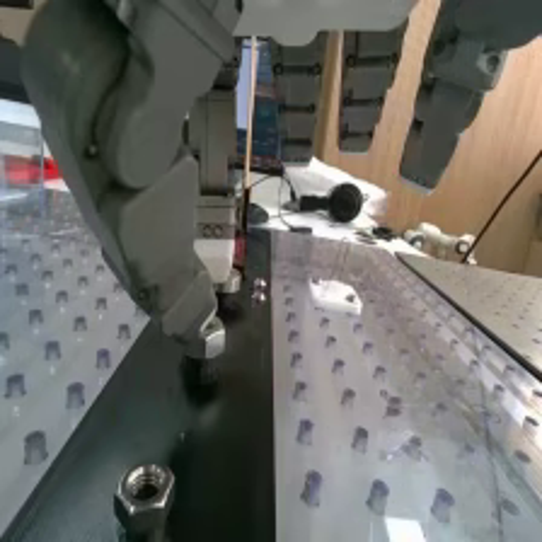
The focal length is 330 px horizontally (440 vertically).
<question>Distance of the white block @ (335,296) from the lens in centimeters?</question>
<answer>Looks like 26.3 cm.</answer>
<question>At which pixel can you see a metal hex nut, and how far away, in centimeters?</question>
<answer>(146,487), 8.3 cm</answer>
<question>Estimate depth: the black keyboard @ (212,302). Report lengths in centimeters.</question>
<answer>I'd need a view that shows the black keyboard, and this one doesn't.</answer>
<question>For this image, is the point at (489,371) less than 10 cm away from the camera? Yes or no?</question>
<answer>No.</answer>
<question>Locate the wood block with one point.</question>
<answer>I can't spot any wood block.</answer>
